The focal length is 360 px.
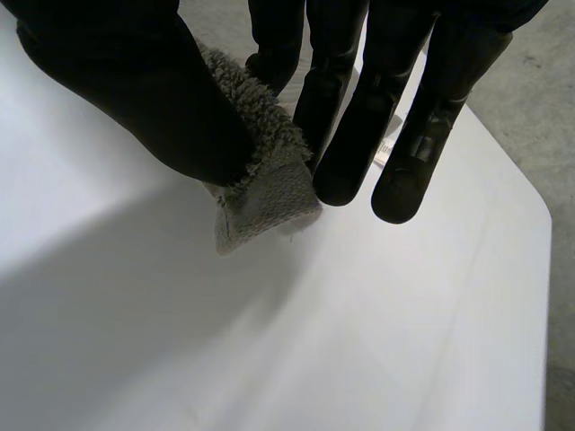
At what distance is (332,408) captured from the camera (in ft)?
0.68

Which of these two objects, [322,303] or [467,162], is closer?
[322,303]

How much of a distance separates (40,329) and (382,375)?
20.0cm

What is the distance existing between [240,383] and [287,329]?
4.2 cm

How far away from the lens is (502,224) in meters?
0.46

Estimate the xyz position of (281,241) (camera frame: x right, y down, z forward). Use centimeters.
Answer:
(-0.2, 1.9, 23.7)

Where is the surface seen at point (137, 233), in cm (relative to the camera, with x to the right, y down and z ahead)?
(-7.7, 1.1, 18.5)

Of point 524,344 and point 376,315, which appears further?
point 524,344

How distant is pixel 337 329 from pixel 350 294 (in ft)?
0.10

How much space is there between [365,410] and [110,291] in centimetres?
16.6

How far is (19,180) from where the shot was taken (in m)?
0.17

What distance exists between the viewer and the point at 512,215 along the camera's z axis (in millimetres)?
490

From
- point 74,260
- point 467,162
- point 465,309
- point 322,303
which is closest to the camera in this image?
point 74,260

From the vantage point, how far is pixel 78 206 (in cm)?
17.4

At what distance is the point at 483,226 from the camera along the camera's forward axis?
420mm

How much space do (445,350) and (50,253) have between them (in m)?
0.28

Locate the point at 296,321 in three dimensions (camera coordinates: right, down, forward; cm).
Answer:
(0.7, 6.7, 21.6)

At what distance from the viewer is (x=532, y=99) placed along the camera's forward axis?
56.5 centimetres

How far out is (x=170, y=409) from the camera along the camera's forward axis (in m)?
0.16

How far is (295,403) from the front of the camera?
0.19 metres

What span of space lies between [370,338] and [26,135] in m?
0.24

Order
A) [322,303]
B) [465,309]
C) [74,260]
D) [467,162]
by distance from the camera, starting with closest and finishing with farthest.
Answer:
[74,260], [322,303], [465,309], [467,162]

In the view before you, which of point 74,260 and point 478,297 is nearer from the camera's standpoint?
point 74,260
